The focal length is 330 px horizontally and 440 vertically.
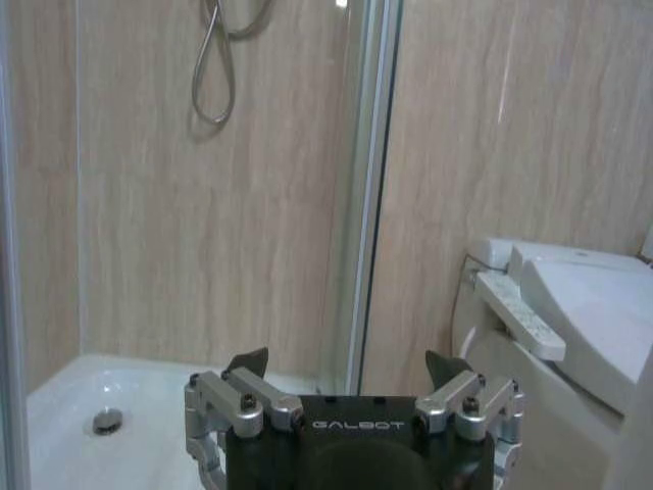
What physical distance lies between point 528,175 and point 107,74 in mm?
1386

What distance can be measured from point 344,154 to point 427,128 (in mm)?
291

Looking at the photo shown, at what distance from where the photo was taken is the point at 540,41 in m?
1.12

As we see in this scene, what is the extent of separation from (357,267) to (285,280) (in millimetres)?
463

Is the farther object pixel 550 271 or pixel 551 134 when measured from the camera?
pixel 551 134

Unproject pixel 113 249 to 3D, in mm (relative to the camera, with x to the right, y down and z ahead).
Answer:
(-702, 11, 1055)

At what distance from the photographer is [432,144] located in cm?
112.1

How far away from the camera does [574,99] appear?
1.15 meters

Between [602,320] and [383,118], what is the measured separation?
580mm

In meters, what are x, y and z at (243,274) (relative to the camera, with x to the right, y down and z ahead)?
(-0.298, 0.072, 1.101)

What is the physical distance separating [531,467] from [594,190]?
816 mm

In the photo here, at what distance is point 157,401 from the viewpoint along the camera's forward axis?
1.01m

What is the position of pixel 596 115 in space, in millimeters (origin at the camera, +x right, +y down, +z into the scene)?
(918, -337, 1166)

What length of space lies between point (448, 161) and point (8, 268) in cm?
110.3

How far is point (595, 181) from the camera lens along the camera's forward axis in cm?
119.1

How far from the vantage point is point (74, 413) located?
91.6 centimetres

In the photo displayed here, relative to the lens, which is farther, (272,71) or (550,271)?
(272,71)

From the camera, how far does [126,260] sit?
106.2 cm

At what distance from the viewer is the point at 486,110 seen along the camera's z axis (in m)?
1.13

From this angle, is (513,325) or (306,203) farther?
(306,203)

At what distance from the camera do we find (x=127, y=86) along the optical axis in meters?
1.01
